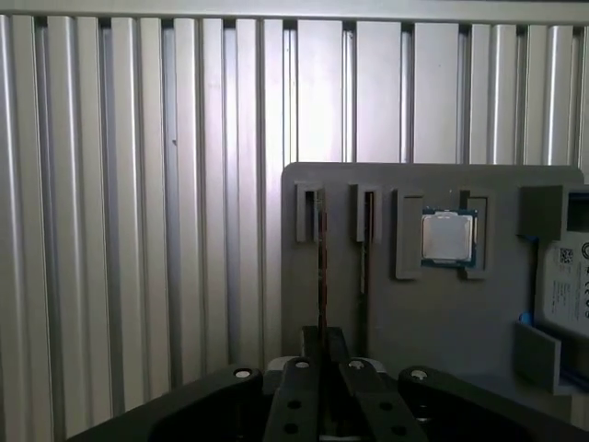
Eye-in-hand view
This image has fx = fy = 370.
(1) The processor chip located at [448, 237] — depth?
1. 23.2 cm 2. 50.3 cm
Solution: 1
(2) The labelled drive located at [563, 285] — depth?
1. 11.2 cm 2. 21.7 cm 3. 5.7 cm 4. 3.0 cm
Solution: 2
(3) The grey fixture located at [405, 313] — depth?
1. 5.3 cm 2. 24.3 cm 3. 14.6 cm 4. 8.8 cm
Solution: 2
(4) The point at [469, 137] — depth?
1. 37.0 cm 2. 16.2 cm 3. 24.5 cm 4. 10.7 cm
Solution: 3
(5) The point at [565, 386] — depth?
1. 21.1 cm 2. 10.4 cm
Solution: 1
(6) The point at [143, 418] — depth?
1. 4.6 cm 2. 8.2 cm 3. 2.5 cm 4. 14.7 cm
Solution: 2
